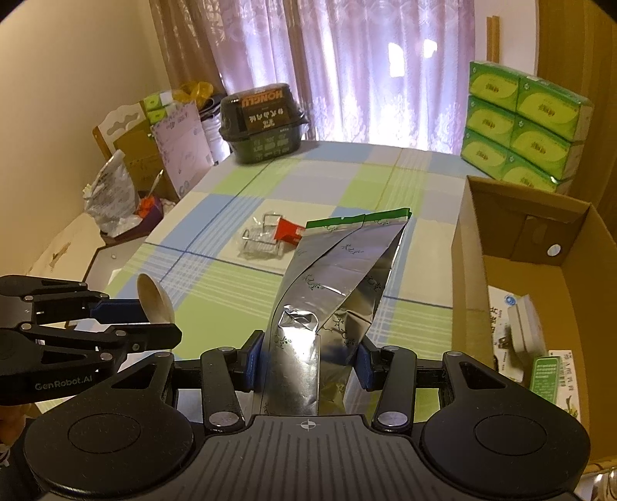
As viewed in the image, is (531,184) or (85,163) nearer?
(531,184)

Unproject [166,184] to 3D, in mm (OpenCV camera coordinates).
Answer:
(-631, -371, 1143)

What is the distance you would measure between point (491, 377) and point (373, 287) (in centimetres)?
5.7

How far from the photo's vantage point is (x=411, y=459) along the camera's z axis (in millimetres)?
44

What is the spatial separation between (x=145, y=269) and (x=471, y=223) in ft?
1.67

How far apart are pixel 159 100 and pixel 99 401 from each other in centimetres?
155.8

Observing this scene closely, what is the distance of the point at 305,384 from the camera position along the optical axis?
88 millimetres

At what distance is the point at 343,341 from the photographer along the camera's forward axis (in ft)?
0.34

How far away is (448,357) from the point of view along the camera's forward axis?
0.09 meters

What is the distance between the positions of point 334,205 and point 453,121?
1175mm

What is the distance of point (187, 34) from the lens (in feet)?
4.05

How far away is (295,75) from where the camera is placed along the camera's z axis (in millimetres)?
1266

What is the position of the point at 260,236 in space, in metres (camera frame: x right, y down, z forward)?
(-0.072, -0.047, 0.442)

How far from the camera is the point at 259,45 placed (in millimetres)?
1183

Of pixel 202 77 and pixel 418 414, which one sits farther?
pixel 202 77

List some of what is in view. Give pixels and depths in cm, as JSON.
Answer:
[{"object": "silver foil bag", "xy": [338, 270], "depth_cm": 11.8}, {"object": "cardboard box", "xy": [479, 270], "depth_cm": 22.1}]

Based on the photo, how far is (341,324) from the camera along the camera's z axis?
0.10 m
